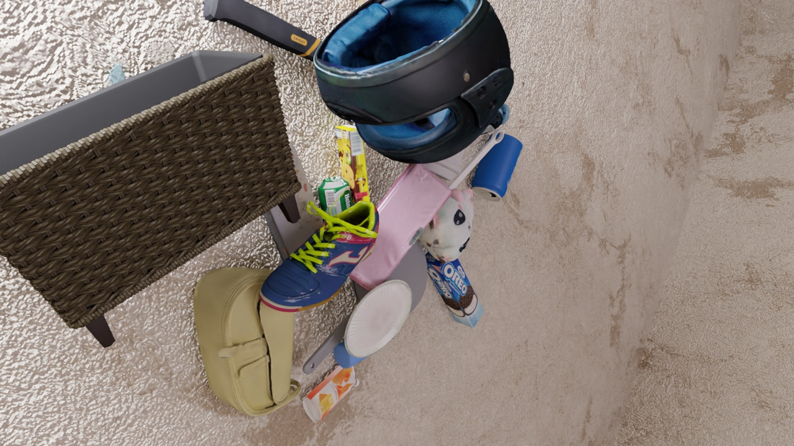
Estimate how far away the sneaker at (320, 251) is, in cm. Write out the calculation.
Edge pixels: (358, 201), (296, 312)
Actual size across the view ≈ 18.6 cm
Size in the image = √((358 - 296)² + (312 - 201)²) = 127 px
Focal length ≈ 570 px
Distance from the camera = focal length · actual size / size in the image = 570 · 18.6 / 127 = 83.5 cm
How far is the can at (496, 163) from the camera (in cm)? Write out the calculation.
Edge pixels: (508, 134), (484, 198)
Actual size across the view ≈ 15.3 cm
Size in the image = √((508 - 484)² + (198 - 134)²) = 68 px
Distance from the camera = focal length · actual size / size in the image = 570 · 15.3 / 68 = 128.2 cm
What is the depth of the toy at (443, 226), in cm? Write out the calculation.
Edge pixels: (472, 190), (427, 251)
Actual size across the view ≈ 15.3 cm
Size in the image = √((472 - 427)² + (251 - 190)²) = 76 px
Distance from the camera = focal length · actual size / size in the image = 570 · 15.3 / 76 = 114.8 cm
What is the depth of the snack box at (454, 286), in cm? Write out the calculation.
Edge pixels: (429, 253), (465, 325)
Actual size across the view ≈ 17.6 cm
Size in the image = √((465 - 429)² + (325 - 253)²) = 80 px
Distance from the camera = focal length · actual size / size in the image = 570 · 17.6 / 80 = 125.4 cm
